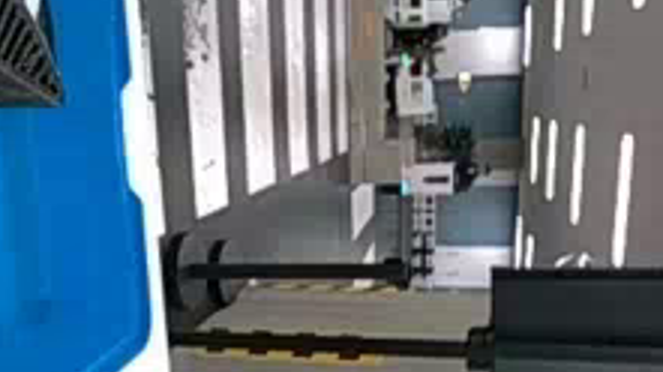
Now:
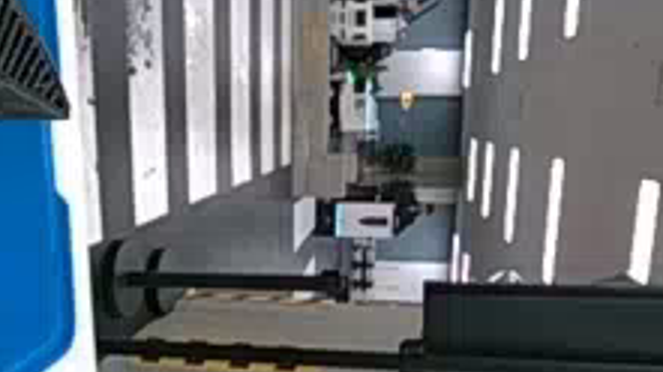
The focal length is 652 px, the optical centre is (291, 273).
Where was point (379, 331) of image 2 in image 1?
[444, 319]
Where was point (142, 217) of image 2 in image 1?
[203, 209]
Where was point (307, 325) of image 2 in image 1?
[370, 314]
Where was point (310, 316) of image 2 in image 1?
[372, 305]
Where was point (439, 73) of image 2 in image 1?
[498, 52]
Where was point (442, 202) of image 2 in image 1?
[503, 184]
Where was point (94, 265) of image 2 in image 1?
[162, 259]
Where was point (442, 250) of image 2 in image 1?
[505, 233]
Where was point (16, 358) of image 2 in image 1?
[98, 354]
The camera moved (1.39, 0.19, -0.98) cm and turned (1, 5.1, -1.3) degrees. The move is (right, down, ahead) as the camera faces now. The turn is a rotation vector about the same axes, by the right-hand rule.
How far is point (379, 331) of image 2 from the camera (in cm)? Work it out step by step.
Match in image 1: (444, 319)
Lens distortion: small
Without the rotation = (444, 319) rotated by (-1, -5.1, 1.3) degrees = (383, 332)
Parallax in x = 383 - 379 = 4 px, too small to triangulate
Depth by eye ≈ 288.1 cm
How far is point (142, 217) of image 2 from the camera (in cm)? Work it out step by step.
Match in image 1: (203, 209)
Lens distortion: small
Without the rotation = (203, 209) rotated by (-1, -5.1, 1.3) degrees = (145, 217)
Parallax in x = 145 - 142 = 3 px, too small to triangulate
Depth by eye ≈ 282.7 cm
